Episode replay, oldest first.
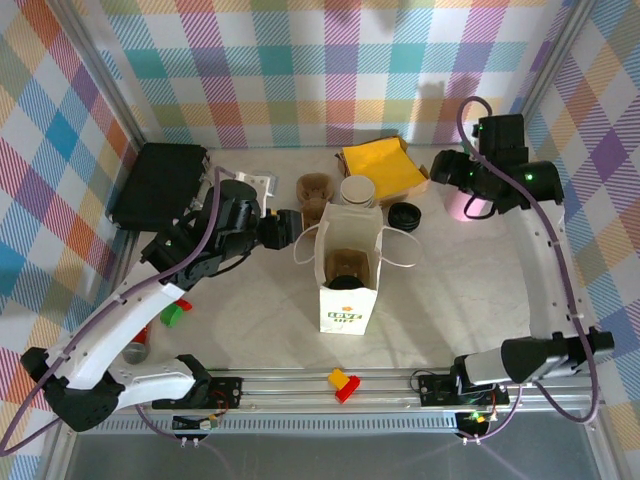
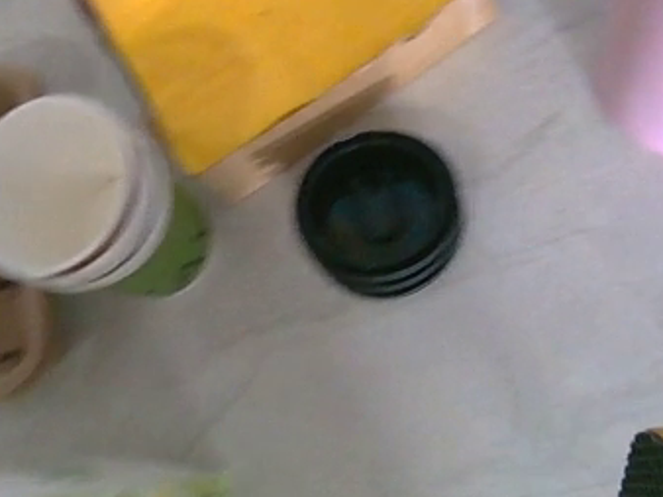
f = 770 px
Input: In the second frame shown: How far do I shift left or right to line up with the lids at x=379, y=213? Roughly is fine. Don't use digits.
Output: right five centimetres
